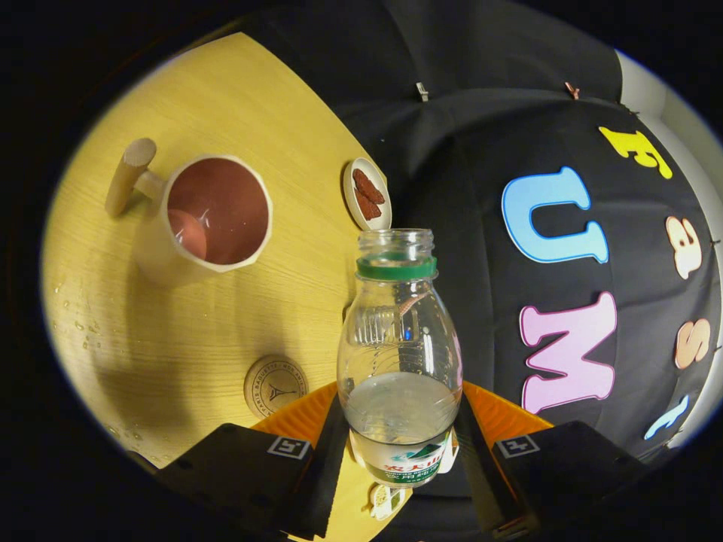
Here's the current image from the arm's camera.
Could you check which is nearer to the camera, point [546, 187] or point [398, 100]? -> Point [546, 187]
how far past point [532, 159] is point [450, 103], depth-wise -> About 14.6cm
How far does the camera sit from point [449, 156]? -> About 71.7cm
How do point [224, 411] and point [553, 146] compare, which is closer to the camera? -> Point [224, 411]
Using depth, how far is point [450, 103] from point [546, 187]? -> About 56.0cm
